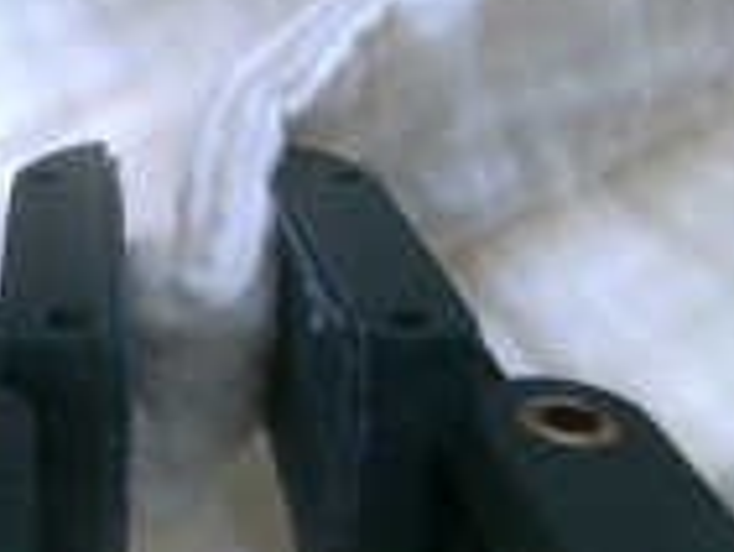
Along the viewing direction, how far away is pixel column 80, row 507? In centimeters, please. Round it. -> 7 centimeters.
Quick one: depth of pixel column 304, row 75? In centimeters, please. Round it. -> Estimated at 11 centimeters.
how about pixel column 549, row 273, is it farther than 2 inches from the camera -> yes
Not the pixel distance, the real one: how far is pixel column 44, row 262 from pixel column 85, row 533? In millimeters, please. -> I'd say 20 millimeters.
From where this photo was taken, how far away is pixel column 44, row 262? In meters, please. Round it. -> Depth: 0.08 meters.
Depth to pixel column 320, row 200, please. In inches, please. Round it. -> It's about 4 inches away.
